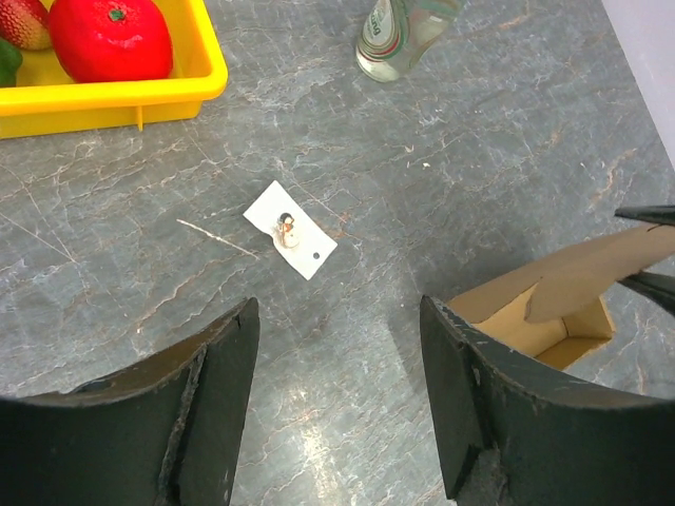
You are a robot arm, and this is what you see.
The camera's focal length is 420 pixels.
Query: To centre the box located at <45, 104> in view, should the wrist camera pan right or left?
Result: left
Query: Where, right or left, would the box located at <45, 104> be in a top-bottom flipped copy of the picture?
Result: left
